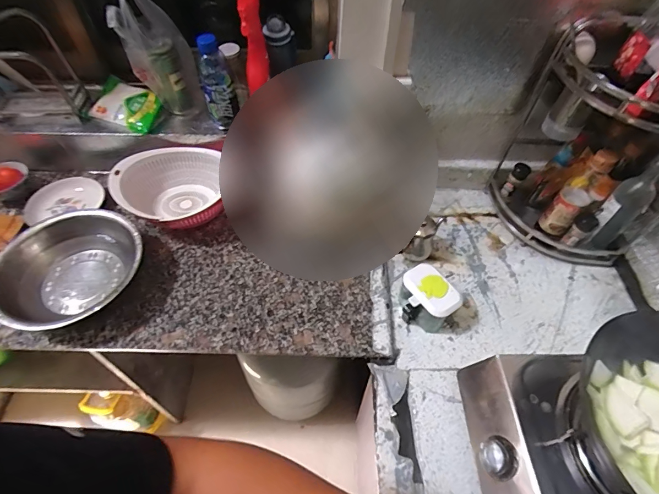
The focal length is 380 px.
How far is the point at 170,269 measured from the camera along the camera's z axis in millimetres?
826

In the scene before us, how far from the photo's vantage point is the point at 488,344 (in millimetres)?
762

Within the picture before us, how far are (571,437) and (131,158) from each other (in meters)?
1.003

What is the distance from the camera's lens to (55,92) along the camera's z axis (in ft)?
3.017

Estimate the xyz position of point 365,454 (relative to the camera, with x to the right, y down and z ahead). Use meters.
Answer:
(0.119, 0.678, 1.254)

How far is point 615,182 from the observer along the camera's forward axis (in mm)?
791

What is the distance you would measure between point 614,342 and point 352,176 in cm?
51.1

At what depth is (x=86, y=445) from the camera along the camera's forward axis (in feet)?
0.924

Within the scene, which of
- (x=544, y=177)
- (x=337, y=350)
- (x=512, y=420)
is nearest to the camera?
(x=512, y=420)

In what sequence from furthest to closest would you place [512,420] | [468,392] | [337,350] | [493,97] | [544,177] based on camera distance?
[544,177] > [493,97] > [337,350] > [468,392] > [512,420]

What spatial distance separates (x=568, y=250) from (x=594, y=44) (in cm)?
41.8

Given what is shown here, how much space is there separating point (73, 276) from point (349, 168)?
611mm

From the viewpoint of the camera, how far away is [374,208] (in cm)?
75.8

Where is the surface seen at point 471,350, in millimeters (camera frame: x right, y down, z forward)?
(279, 203, 754)

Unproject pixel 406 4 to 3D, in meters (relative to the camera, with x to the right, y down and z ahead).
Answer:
(0.134, -0.424, 0.669)

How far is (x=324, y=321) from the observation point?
2.521 feet

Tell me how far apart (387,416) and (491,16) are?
745 millimetres

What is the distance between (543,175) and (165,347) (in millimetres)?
924

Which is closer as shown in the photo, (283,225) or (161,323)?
(161,323)

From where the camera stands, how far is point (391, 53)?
2.458ft

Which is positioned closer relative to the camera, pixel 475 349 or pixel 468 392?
pixel 468 392

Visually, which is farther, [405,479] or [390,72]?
[390,72]

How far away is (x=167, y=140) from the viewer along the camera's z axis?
0.925 m
